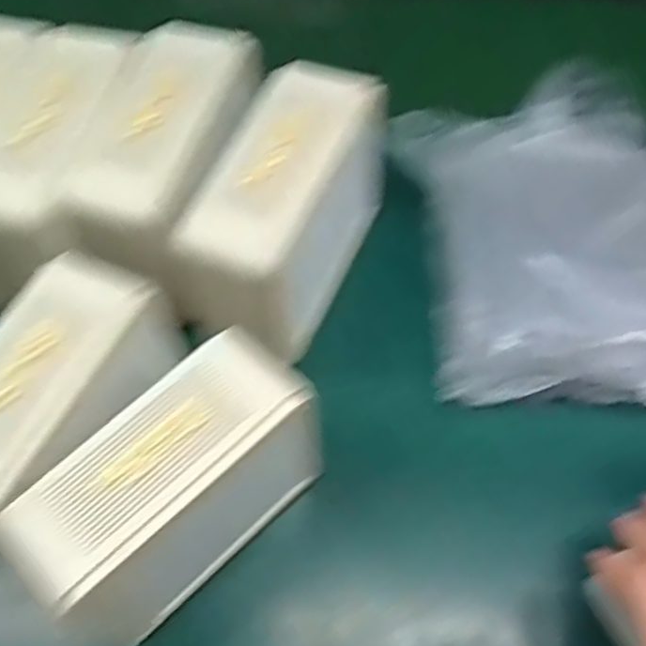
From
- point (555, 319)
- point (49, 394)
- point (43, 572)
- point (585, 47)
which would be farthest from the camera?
point (585, 47)

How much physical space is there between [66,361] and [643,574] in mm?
268

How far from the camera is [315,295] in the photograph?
1.390 feet

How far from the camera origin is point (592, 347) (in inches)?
15.20

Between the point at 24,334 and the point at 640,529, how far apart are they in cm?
29.9

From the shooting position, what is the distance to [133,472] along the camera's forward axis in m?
0.301

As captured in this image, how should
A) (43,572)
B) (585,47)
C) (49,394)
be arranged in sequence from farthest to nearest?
(585,47), (49,394), (43,572)

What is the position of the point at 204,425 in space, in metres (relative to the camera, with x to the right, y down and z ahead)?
(-0.052, 0.047, 0.314)

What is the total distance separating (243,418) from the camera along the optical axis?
0.318 m

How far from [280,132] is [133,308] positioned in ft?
0.387

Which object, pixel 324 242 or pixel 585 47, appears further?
pixel 585 47

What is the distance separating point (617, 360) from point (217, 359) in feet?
0.708

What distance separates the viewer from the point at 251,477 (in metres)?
0.381

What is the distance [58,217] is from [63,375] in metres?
0.100

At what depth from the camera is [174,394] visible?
32.2 cm

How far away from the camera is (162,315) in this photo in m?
0.388

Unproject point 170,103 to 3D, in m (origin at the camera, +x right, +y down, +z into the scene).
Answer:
(-0.080, -0.111, 0.406)

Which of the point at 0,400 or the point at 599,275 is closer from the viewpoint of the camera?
the point at 0,400

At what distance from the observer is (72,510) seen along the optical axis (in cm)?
29.4

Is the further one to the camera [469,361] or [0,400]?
[469,361]

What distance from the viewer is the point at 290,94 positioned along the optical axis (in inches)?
15.95

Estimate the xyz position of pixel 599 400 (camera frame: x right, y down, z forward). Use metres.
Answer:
(0.164, 0.048, 0.424)

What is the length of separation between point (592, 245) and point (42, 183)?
0.292 meters
